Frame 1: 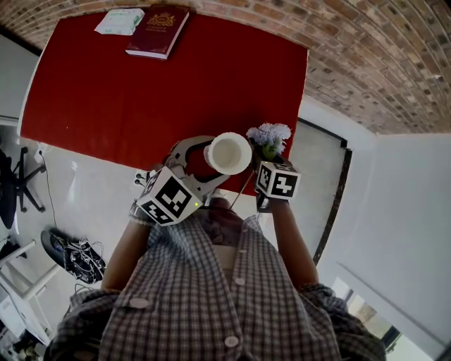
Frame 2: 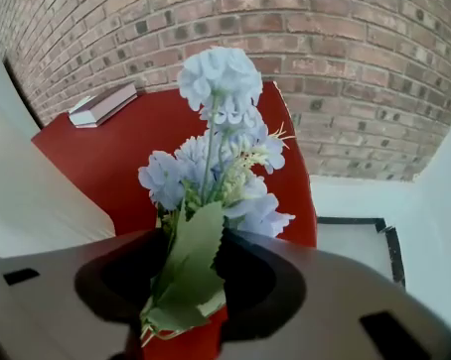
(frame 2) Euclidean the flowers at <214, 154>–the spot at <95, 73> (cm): 73
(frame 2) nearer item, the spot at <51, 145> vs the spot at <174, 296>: spot at <174, 296>
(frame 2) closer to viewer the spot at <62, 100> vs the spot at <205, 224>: spot at <205, 224>
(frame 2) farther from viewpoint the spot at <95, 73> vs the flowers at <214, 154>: spot at <95, 73>
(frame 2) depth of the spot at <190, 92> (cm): 8
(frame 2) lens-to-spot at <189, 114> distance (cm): 31
